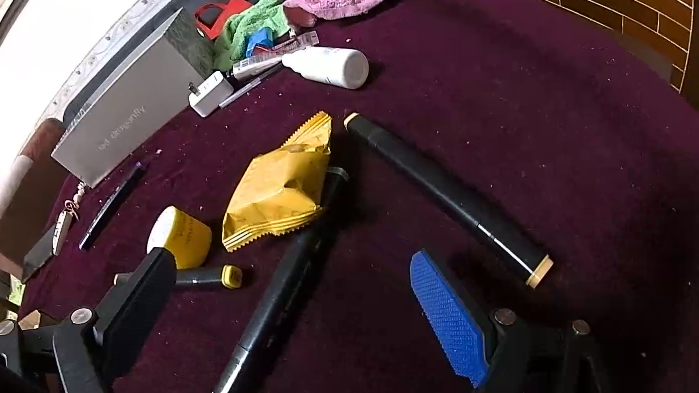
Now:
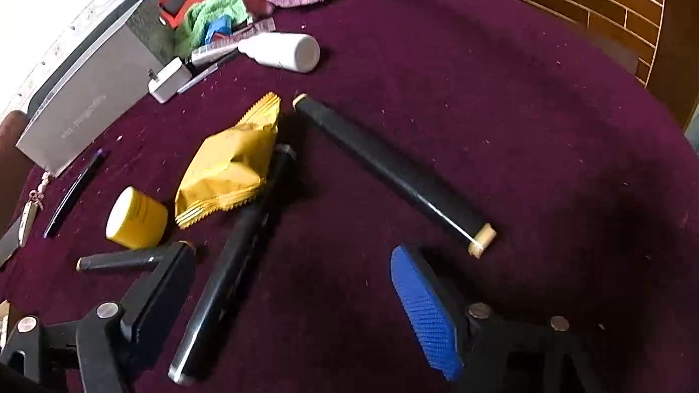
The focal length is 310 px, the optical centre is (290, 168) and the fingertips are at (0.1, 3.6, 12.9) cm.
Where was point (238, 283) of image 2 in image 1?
[289, 310]
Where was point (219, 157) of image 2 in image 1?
[270, 180]
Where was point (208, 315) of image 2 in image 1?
[256, 343]
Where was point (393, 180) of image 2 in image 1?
[453, 208]
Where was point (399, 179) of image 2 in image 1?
[458, 207]
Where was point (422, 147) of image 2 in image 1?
[479, 172]
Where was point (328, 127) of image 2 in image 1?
[383, 150]
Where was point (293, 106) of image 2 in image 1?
[344, 125]
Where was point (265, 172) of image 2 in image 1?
[319, 197]
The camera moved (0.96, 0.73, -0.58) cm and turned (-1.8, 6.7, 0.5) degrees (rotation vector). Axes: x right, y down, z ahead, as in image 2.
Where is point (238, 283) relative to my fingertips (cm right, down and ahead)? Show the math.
Same point in image 1: (289, 310)
Lens distortion: too large to triangulate
Depth ≈ 15.5 cm
Right of the camera ≈ -2.8 cm
Down from the camera ≈ 6.1 cm
Offset = (right, down, depth) - fingertips = (-2.8, 6.1, 15.5) - (0.1, 3.6, 12.9) = (-2.9, 2.5, 2.6) cm
Would the fingertips close on that exact spot? no
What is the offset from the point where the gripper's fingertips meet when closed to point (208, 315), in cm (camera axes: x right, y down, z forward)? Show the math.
Same point in image 1: (256, 343)
Lens distortion: too large to triangulate
Depth ≈ 13.9 cm
Right of the camera ≈ -4.1 cm
Down from the camera ≈ 7.4 cm
Offset = (right, down, depth) - fingertips = (-4.1, 7.4, 13.9) - (0.1, 3.6, 12.9) = (-4.2, 3.8, 1.0) cm
Would the fingertips close on that exact spot? no
